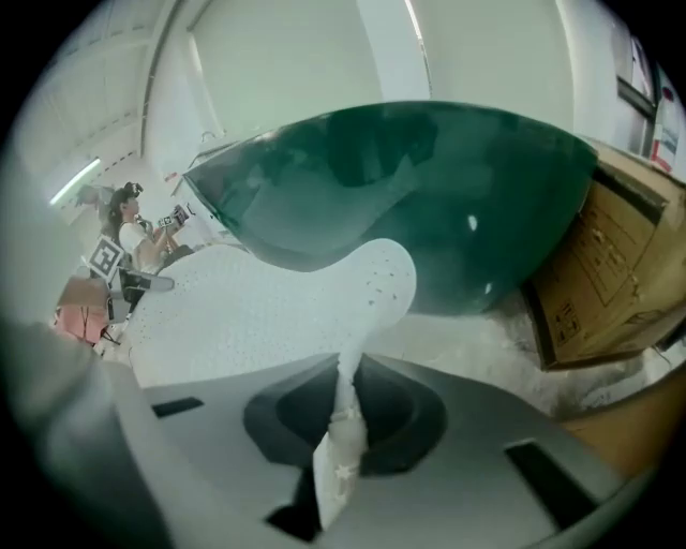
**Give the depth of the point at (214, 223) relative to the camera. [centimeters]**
Approx. 95.5 cm

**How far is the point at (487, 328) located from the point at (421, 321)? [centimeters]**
Approx. 22.2 cm

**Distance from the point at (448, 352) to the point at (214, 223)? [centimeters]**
Approx. 150.7 cm

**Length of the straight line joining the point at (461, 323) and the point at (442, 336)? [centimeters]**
Approx. 8.3 cm

